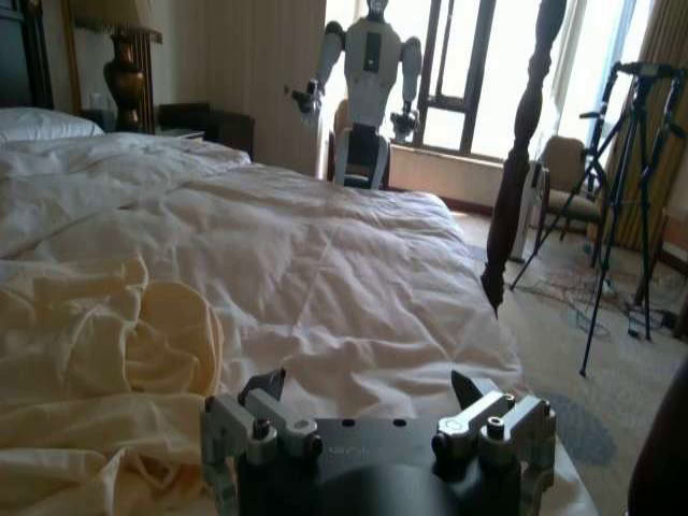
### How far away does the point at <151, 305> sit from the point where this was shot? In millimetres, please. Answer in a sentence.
The distance from the camera to the point at <151, 305> is 548 millimetres.

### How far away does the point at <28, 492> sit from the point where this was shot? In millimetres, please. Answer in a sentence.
The distance from the camera to the point at <28, 492> is 333 millimetres.

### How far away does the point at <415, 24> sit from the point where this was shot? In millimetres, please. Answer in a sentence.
The distance from the camera to the point at <415, 24> is 4195 millimetres.

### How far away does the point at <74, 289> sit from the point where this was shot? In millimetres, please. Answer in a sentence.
The distance from the camera to the point at <74, 289> is 558 millimetres.

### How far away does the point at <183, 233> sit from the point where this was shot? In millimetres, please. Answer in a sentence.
The distance from the camera to the point at <183, 233> is 922 millimetres.

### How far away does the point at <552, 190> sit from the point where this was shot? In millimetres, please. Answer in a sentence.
The distance from the camera to the point at <552, 190> is 3591 millimetres.

